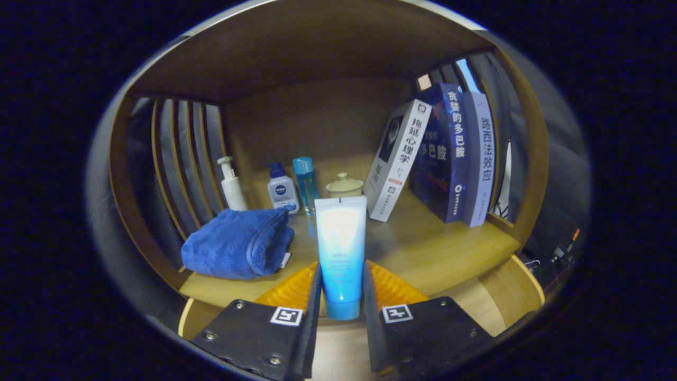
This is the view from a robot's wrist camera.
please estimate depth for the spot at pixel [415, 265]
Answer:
6.8 inches
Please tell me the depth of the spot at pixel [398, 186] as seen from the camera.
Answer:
10.3 inches
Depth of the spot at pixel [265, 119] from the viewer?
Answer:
14.0 inches
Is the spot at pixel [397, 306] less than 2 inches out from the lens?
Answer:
no
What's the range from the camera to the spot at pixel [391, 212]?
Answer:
12.2 inches
